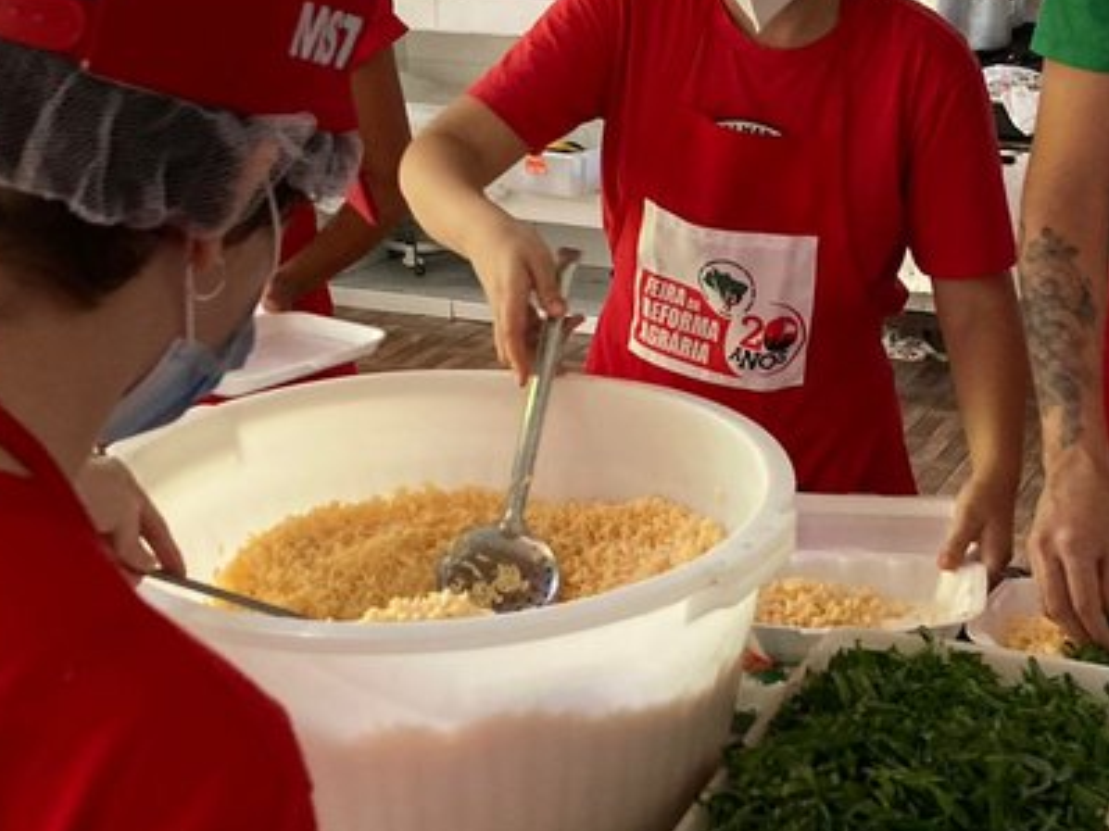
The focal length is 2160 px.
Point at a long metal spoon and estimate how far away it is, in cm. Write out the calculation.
Location: (510, 543)
Edge pixels: (493, 607), (571, 251)
Apparent span = √((571 − 493)² + (607 − 251)²) = 364 px
Real span ≈ 26.0 cm
Distance = focal length × real span / apparent span = 2160 × 26.0 / 364 = 154.3 cm
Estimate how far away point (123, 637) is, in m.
0.95
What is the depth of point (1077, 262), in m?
1.91
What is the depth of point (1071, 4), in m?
1.95
